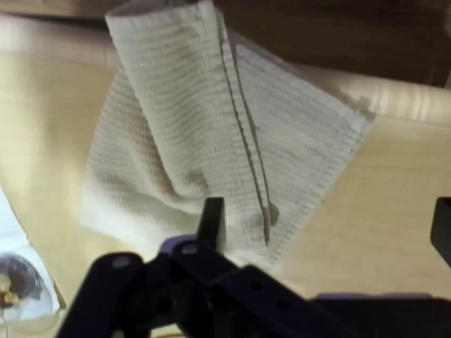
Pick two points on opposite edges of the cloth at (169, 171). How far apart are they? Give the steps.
Physical size ≈ 21.2 cm
Edges: (122, 240), (258, 46)
Apparent size = sqrt((258 - 122)^2 + (240 - 46)^2) = 237 px
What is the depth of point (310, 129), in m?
0.308
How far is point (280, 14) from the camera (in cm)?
103.3
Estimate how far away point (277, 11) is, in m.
1.030
